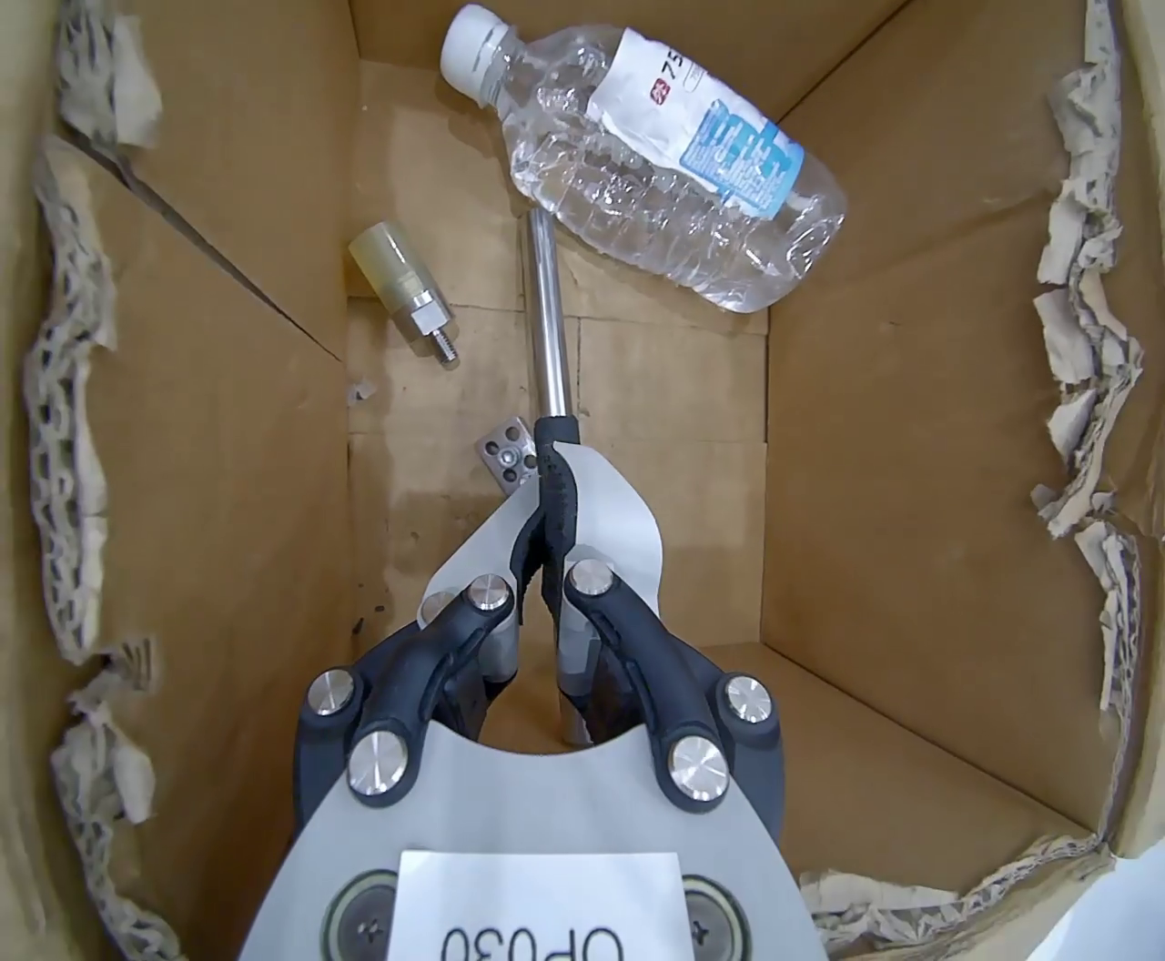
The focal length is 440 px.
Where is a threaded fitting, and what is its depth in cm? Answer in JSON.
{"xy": [400, 273], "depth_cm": 18.1}
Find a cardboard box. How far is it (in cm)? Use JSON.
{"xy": [910, 457], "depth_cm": 16.0}
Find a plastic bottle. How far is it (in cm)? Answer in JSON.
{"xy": [657, 166], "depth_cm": 17.0}
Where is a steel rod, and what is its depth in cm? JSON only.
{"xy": [550, 311], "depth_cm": 19.3}
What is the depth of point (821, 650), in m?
0.207
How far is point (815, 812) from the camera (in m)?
0.134
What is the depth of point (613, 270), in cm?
21.7
